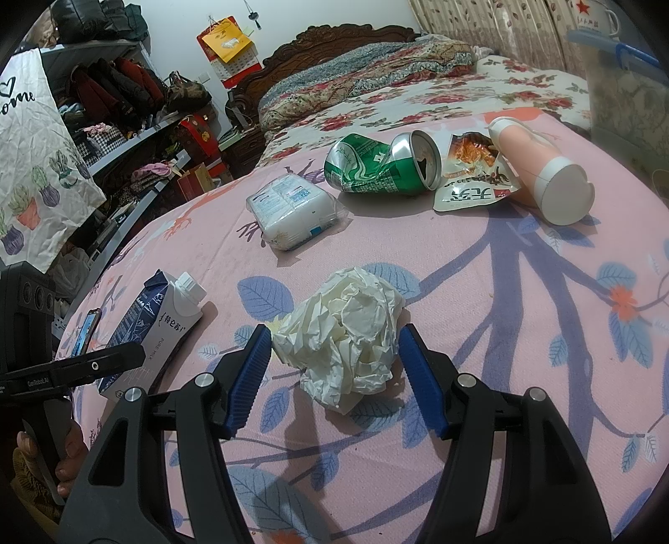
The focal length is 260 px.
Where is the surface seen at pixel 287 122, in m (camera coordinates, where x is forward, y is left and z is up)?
(1.178, 0.244, 0.762)

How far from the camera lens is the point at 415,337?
0.101m

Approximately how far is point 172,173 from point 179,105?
2.250ft

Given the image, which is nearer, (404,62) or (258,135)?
(404,62)

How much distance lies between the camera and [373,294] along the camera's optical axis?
0.118m

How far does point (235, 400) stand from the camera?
70 millimetres

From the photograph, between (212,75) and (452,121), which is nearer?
(452,121)

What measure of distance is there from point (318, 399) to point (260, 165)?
30.83 inches

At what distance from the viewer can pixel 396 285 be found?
161 millimetres

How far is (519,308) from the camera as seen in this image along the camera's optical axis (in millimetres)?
116

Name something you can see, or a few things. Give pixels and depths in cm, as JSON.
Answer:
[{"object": "paper wad", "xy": [343, 335], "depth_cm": 10.9}]

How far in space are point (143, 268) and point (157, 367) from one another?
0.298 metres

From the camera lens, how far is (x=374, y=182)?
20.1 centimetres

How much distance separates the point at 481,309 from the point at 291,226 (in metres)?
0.154

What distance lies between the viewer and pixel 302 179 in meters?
0.249

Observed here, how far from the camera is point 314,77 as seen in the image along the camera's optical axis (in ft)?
4.742

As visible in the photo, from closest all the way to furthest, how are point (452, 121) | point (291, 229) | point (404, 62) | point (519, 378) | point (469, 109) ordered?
point (519, 378)
point (291, 229)
point (452, 121)
point (469, 109)
point (404, 62)

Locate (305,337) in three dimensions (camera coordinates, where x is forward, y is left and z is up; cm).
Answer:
(11.0, 1.3, -3.0)
